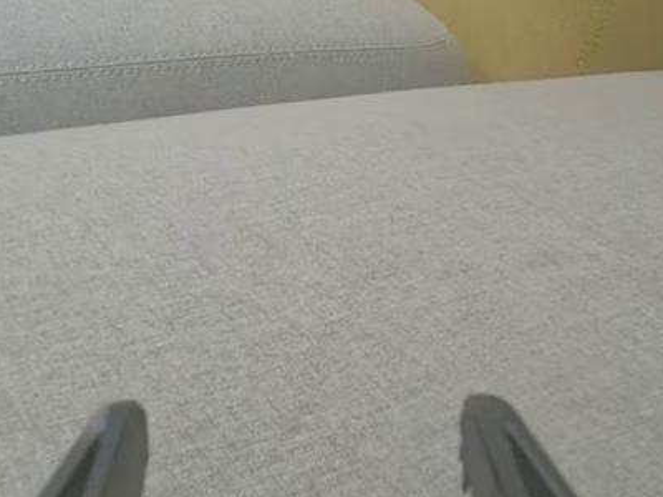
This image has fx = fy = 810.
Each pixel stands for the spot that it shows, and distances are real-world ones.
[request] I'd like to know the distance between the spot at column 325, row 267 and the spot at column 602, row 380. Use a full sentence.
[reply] Between the spot at column 325, row 267 and the spot at column 602, row 380, the distance is 0.081 meters.
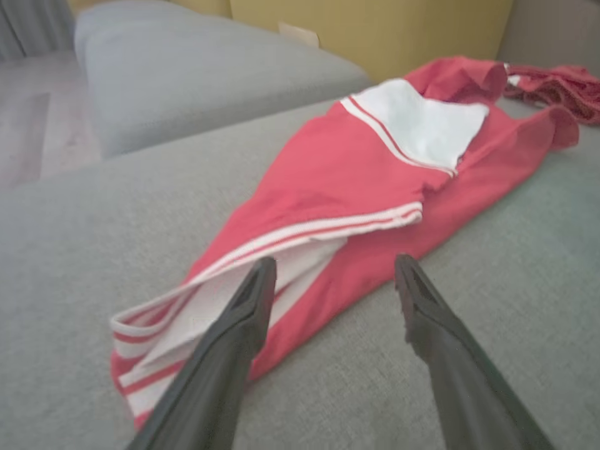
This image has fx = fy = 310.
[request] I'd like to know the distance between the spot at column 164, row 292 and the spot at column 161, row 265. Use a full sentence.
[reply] Between the spot at column 164, row 292 and the spot at column 161, row 265, the distance is 0.022 meters.
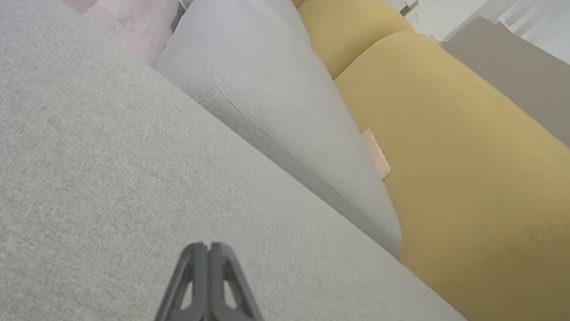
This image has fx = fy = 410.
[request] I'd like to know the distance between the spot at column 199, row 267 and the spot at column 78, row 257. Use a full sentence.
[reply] Between the spot at column 199, row 267 and the spot at column 78, row 257, the distance is 0.132 meters.
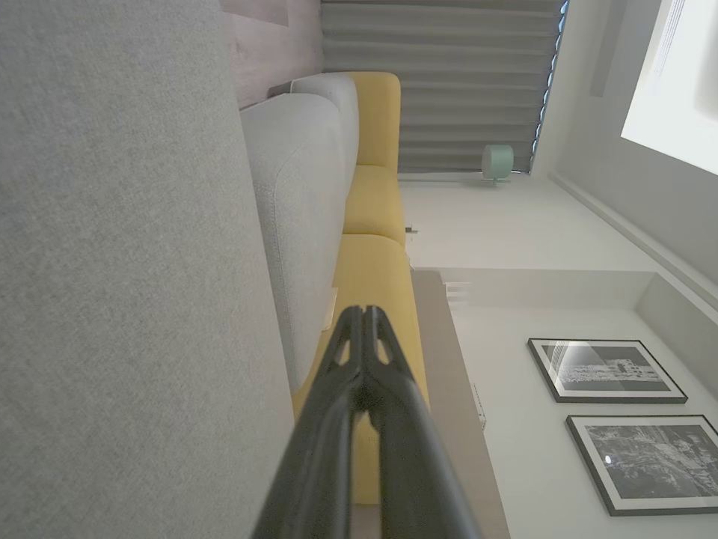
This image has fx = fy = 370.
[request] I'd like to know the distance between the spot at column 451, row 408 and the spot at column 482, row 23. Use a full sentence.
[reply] Between the spot at column 451, row 408 and the spot at column 482, row 23, the distance is 3.285 meters.
